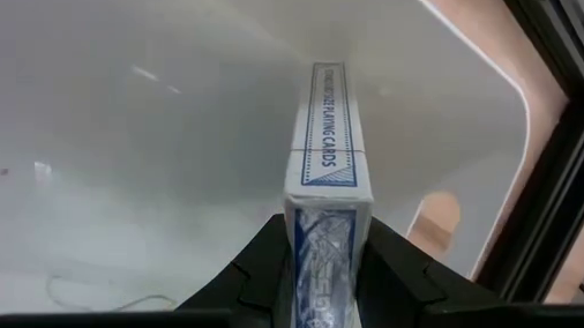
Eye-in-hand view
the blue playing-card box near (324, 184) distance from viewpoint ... 8 centimeters.
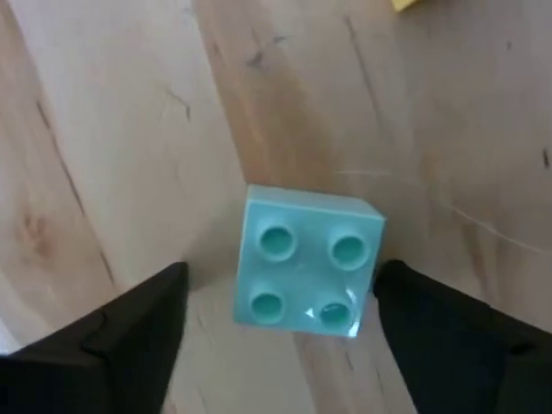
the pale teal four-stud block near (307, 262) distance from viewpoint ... 8 centimeters.
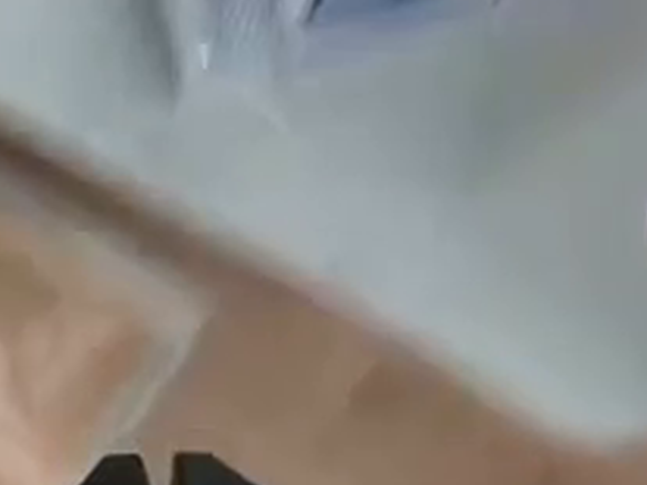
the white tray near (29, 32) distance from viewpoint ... 20 centimeters.
